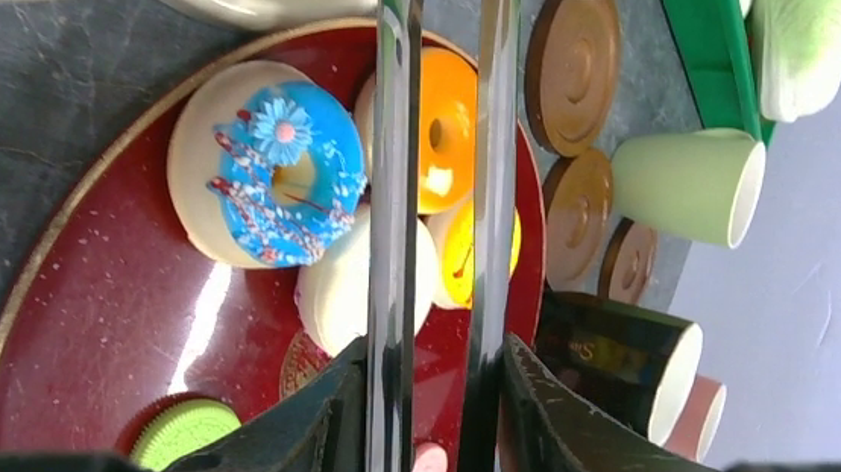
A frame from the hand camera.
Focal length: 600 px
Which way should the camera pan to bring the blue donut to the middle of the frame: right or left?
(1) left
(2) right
(1) left
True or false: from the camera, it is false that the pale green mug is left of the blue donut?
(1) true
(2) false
(1) true
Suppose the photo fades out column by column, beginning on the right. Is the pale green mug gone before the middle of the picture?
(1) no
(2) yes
(2) yes
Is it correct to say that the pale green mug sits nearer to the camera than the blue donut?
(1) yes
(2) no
(2) no
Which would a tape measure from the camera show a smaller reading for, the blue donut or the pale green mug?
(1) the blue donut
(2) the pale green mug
(1) the blue donut
